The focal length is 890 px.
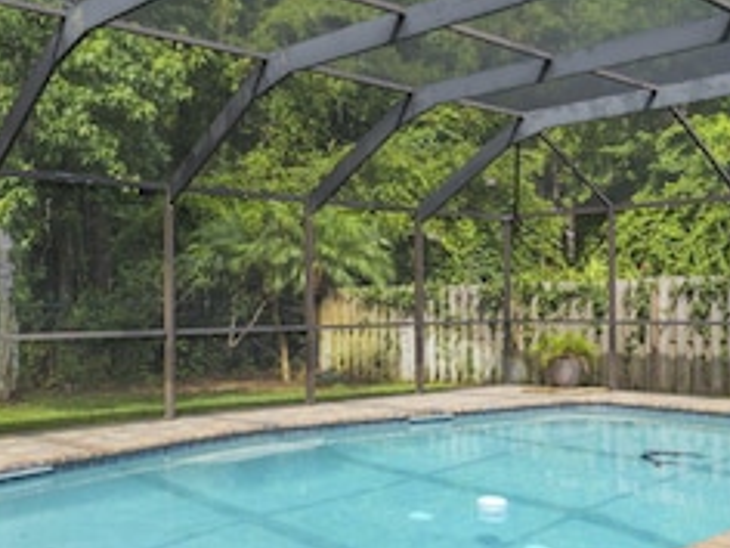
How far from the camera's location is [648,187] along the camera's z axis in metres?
18.5

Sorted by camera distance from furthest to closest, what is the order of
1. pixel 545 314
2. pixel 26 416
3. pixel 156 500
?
pixel 545 314
pixel 26 416
pixel 156 500

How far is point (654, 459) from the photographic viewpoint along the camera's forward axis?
891cm

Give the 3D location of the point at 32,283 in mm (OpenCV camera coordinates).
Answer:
(-5567, 163, 14346)

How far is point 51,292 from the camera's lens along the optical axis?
1487 centimetres

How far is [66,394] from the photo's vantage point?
42.9 ft

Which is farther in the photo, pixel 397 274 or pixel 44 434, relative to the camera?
pixel 397 274

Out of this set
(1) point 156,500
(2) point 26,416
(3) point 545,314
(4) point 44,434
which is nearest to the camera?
(1) point 156,500

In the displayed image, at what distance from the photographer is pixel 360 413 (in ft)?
33.9

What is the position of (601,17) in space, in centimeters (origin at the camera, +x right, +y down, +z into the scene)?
(200, -219, 788)

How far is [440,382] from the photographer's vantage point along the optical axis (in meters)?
13.9

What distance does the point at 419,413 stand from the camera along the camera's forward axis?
10.5 meters

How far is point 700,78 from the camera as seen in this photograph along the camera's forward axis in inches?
392

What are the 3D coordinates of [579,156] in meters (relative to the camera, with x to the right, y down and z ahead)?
(4.30, -2.37, 18.60)

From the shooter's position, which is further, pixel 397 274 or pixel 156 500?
pixel 397 274

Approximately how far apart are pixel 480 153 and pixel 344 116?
446 centimetres

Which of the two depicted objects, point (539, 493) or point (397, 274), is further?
point (397, 274)

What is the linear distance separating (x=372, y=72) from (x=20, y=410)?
645 centimetres

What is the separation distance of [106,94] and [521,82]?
5.15 metres

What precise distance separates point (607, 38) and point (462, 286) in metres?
6.32

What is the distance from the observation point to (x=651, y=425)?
35.4 feet

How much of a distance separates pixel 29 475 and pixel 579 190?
606 inches

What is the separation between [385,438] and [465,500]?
8.61ft
